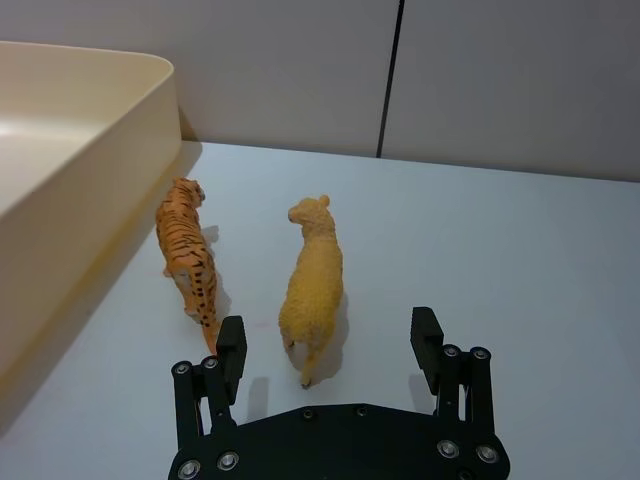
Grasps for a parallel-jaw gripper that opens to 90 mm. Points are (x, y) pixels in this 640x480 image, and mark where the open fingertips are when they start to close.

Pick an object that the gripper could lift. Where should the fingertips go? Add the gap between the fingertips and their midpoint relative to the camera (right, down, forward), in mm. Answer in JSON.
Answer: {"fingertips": [[278, 275], [359, 279]], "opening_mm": 46, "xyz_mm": [-2, 22, 226]}

